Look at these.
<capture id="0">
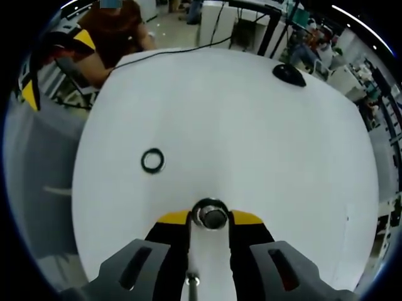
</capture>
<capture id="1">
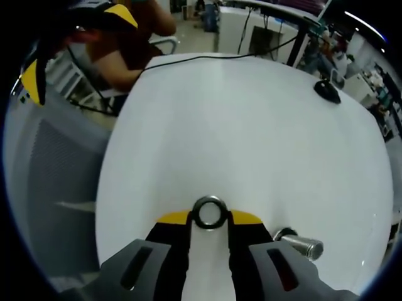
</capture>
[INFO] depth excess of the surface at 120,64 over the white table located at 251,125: 124 millimetres
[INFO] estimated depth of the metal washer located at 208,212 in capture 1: 132 millimetres
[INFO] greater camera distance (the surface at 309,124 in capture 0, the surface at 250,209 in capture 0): the surface at 309,124 in capture 0
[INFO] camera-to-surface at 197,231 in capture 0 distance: 145 millimetres
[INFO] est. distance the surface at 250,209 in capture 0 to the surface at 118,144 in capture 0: 214 millimetres
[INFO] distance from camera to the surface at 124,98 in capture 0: 206 millimetres
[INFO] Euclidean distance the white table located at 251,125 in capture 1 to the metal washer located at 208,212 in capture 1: 126 millimetres
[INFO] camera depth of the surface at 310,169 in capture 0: 185 millimetres
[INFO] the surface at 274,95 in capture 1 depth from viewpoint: 202 millimetres
